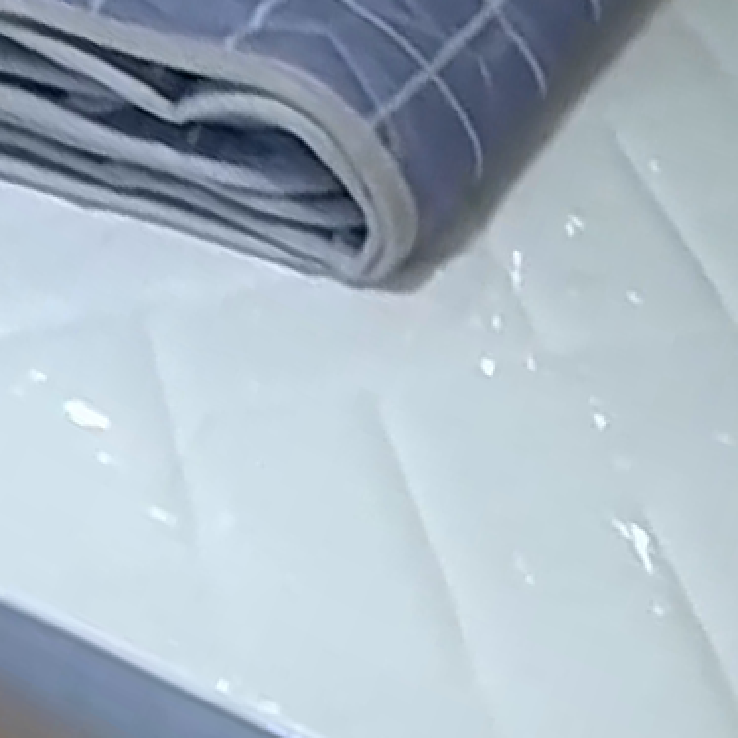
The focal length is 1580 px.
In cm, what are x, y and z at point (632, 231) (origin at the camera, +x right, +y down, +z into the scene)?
(16.1, -8.4, 97.0)

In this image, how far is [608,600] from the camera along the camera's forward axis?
77.2 centimetres

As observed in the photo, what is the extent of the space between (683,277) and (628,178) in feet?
0.340

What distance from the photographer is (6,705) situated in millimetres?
878

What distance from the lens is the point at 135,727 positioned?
79.5 centimetres

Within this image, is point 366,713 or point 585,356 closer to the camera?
point 366,713

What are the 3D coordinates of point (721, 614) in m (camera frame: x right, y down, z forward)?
(0.169, 0.118, 0.763)

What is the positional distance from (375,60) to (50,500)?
31.9 centimetres

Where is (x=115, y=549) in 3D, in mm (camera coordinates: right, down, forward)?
(-130, 93, 809)

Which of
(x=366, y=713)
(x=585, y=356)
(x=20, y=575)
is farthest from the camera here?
(x=585, y=356)

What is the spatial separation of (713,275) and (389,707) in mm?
350

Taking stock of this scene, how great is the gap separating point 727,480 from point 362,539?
7.46 inches

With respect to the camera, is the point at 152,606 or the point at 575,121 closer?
the point at 152,606

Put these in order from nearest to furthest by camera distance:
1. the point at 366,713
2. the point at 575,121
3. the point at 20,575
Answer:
1. the point at 366,713
2. the point at 20,575
3. the point at 575,121

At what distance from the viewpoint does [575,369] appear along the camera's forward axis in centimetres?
88.3

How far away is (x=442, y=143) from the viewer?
93.2 centimetres

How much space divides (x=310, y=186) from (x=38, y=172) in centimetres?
23.8

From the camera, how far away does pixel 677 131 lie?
1053 mm

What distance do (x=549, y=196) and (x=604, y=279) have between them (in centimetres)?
8.5

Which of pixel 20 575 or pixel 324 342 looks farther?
pixel 324 342

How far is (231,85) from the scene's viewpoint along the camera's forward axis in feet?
3.036

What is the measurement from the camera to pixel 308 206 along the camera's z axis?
0.940 metres

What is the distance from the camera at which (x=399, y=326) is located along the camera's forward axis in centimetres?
91.2
